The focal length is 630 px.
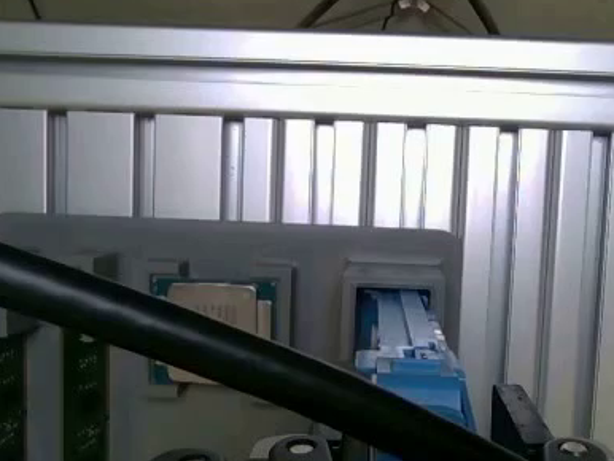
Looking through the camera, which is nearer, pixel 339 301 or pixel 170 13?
pixel 339 301

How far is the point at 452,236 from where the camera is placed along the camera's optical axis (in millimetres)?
267

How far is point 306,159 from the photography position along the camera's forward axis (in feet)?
0.908

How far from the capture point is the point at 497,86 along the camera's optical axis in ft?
0.869

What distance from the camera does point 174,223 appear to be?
0.279 m

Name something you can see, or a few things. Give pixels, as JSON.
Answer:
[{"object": "black cable", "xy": [107, 312]}, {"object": "disk", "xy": [417, 398]}]

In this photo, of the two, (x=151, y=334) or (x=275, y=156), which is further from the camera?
(x=275, y=156)

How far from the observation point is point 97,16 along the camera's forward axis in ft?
3.812

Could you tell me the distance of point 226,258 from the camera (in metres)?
0.273

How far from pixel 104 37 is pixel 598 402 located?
27.2cm

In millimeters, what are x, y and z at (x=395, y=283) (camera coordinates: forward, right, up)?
(223, 32, -19)

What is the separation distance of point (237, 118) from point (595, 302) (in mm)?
178

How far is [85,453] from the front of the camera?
0.274 meters

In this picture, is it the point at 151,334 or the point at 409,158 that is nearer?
the point at 151,334

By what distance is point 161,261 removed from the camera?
271 mm

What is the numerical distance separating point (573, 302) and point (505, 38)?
119mm

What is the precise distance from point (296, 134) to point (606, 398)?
0.592 feet

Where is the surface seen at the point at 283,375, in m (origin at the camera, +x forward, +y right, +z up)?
(0.079, -0.003, -0.018)
